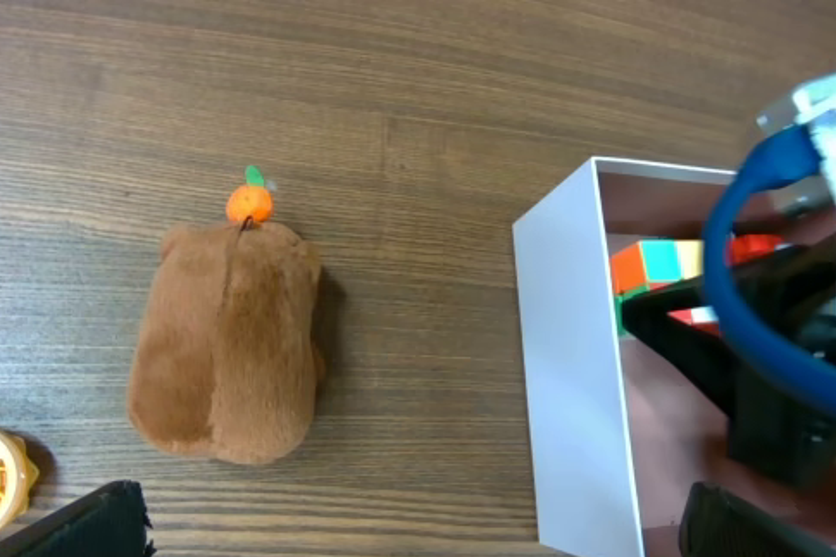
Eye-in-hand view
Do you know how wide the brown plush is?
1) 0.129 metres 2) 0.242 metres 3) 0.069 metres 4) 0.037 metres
3) 0.069 metres
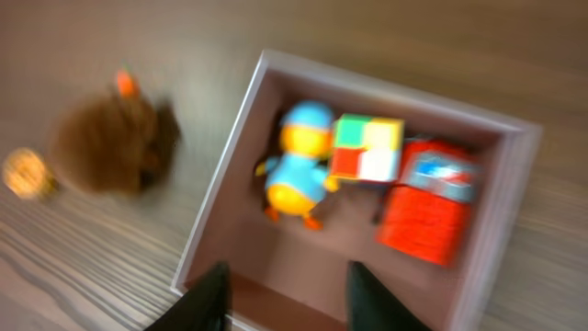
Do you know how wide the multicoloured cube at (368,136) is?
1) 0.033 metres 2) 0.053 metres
2) 0.053 metres
